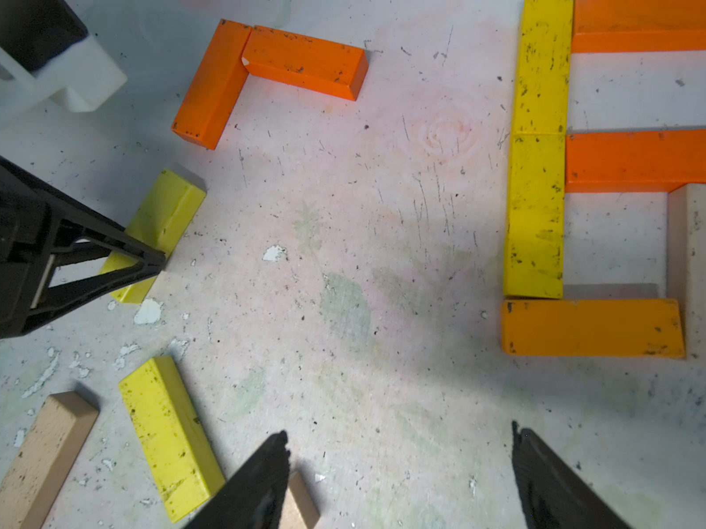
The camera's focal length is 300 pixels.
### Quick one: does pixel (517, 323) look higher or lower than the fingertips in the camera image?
In the camera image, pixel (517, 323) appears higher than the fingertips.

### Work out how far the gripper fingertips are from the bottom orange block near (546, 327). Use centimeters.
I'd put it at 10.8 cm.

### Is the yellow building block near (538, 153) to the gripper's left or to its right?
I'd say right.

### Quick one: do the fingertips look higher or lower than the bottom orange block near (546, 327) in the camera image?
The fingertips are lower in the camera image.

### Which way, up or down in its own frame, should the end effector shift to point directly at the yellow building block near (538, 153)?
The gripper should go up.

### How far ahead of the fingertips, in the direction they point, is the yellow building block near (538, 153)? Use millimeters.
Approximately 125 mm.

